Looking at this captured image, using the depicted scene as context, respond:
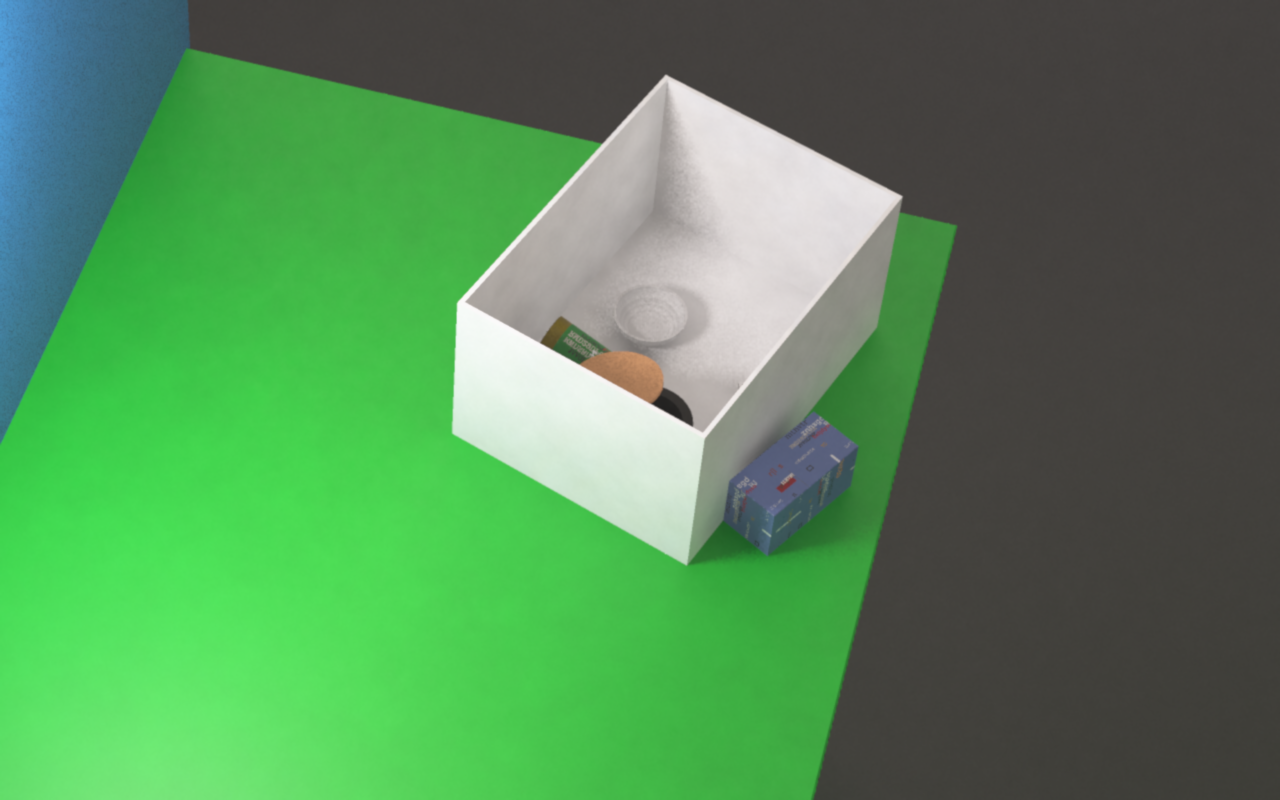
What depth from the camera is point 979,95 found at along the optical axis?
4883mm

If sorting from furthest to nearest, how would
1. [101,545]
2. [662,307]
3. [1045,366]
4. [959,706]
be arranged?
[1045,366]
[959,706]
[662,307]
[101,545]

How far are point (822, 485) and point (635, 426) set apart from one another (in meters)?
0.245

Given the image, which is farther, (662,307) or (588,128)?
(588,128)

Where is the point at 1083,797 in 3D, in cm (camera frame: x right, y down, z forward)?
(55.2, 49.4, 414.9)

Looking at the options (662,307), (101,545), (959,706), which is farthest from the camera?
(959,706)

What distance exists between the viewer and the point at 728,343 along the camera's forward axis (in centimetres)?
369.8

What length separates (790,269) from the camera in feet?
12.273

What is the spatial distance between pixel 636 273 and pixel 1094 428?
0.998 metres

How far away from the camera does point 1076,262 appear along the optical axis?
4696 millimetres

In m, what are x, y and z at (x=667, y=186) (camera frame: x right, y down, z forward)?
(0.031, -0.241, 3.766)

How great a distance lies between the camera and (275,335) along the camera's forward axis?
12.022 feet

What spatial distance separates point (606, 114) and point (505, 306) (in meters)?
1.311

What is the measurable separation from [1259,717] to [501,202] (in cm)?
121.6

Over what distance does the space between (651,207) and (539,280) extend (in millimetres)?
258

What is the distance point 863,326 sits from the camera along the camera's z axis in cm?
367.8

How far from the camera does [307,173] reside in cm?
381.4

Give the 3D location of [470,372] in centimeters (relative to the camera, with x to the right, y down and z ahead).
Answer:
(-17.8, -2.9, 349.8)

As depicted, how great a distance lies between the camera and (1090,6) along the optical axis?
197.40 inches

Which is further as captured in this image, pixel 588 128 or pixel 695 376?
pixel 588 128

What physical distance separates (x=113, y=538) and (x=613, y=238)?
66.4 cm

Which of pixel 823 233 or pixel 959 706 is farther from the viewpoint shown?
pixel 959 706

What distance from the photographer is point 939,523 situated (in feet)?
14.423
